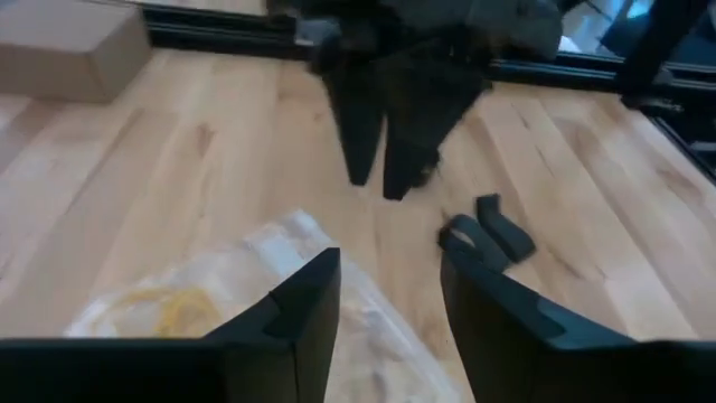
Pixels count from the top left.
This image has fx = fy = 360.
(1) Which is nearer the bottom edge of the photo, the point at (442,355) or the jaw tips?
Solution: the point at (442,355)
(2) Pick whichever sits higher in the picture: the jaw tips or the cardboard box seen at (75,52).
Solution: the cardboard box seen at (75,52)
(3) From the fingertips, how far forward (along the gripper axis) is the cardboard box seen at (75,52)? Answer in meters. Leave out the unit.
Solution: 0.227
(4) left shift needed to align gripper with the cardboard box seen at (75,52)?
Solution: yes
